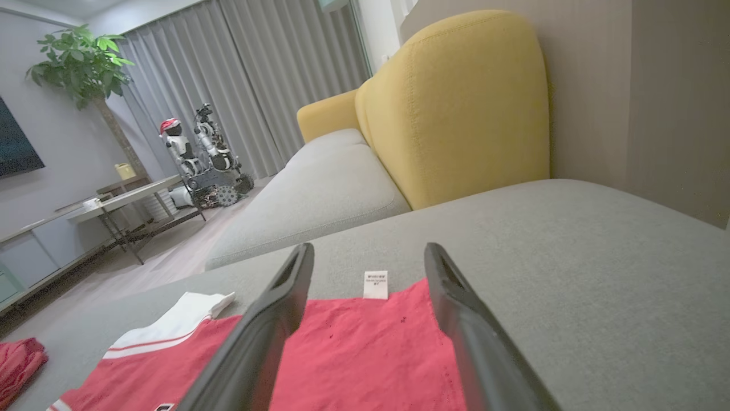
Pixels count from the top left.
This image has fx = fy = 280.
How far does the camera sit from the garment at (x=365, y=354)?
0.249 m
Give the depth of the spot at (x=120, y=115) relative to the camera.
3.191 m
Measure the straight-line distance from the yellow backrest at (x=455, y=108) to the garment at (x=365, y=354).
0.498 m
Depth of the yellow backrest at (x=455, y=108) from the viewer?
0.555 m
